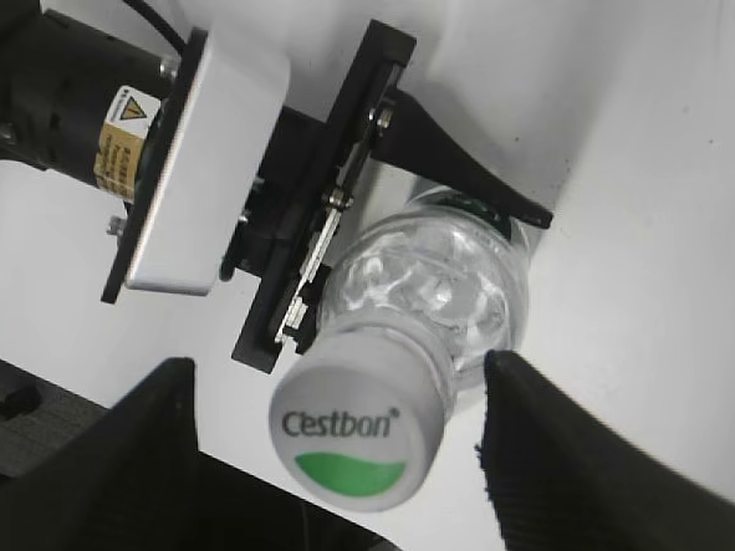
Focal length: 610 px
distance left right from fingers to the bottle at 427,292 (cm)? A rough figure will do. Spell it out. right: two centimetres
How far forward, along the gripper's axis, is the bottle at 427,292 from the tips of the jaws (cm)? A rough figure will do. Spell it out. three centimetres
